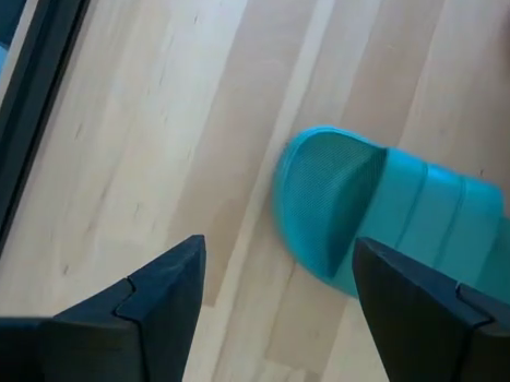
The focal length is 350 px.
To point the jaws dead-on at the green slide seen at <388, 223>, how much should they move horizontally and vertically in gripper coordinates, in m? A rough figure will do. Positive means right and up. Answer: [+0.08, -0.04]
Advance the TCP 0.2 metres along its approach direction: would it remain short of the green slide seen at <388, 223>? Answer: no
